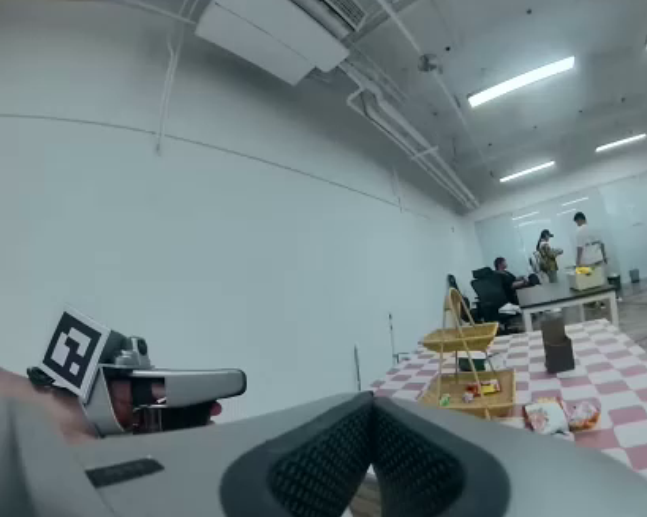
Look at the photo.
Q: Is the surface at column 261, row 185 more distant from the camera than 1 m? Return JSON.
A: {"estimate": true}
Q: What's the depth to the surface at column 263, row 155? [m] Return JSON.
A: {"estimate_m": 1.57}
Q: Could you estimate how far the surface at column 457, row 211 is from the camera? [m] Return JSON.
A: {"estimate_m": 4.89}
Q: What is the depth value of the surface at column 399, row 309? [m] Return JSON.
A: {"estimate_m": 2.23}
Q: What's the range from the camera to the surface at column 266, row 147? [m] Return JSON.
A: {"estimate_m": 1.61}
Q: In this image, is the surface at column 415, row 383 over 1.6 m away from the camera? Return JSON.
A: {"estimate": false}
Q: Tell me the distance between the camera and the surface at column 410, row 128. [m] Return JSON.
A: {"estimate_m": 2.23}
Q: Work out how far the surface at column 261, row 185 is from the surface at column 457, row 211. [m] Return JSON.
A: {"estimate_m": 4.88}
